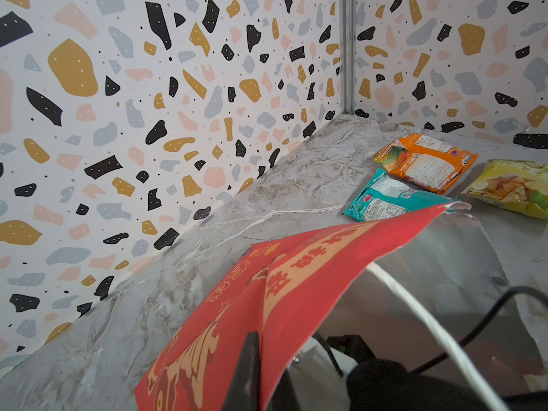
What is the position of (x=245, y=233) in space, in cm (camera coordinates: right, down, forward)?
(-6.2, 5.6, 47.8)

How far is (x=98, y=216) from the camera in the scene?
1.322 feet

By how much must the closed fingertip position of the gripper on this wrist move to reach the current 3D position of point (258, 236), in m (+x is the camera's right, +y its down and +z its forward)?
(-0.029, 0.007, 0.371)

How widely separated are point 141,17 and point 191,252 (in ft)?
1.25

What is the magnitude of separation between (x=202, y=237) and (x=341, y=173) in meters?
0.34

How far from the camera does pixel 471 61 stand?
0.51 metres

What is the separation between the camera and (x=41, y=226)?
1.152ft

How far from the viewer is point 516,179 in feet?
1.21

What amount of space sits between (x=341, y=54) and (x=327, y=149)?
28.1 cm

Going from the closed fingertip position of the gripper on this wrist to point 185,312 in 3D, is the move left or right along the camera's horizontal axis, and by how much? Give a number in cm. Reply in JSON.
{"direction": "left", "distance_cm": 14.8}

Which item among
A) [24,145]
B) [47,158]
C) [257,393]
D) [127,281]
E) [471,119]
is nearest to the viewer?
[257,393]

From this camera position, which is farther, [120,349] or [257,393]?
[120,349]

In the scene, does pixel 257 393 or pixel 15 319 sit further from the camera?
pixel 15 319

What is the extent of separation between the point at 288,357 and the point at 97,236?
1.573 feet

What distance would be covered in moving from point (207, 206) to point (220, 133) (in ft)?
0.54

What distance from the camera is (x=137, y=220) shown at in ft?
1.49

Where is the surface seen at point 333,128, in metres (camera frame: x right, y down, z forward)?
(0.171, -0.206, 0.683)

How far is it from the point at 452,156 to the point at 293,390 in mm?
526

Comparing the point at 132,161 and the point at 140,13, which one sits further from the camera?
the point at 132,161

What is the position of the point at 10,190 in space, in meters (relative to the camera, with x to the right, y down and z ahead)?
(-0.379, -0.021, 0.313)

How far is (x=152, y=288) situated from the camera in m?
0.43

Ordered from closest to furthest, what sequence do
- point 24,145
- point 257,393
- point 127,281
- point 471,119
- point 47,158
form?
point 257,393 → point 24,145 → point 47,158 → point 127,281 → point 471,119

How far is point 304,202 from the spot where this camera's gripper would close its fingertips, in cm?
42.0

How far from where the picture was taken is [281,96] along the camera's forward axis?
58.6cm

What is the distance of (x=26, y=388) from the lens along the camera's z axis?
34.1cm

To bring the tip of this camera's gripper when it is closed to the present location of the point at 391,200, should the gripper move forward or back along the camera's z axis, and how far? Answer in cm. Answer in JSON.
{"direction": "forward", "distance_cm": 32.5}

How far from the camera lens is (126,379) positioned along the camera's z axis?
32.4 centimetres
